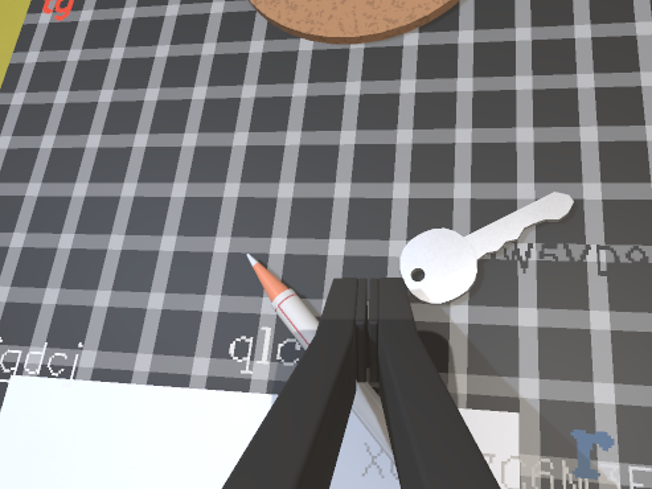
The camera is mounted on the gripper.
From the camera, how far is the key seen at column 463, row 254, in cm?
16.4

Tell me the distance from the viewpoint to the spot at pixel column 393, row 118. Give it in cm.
18.6

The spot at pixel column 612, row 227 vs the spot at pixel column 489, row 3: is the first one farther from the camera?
No.

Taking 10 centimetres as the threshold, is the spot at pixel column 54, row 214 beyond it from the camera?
Yes.

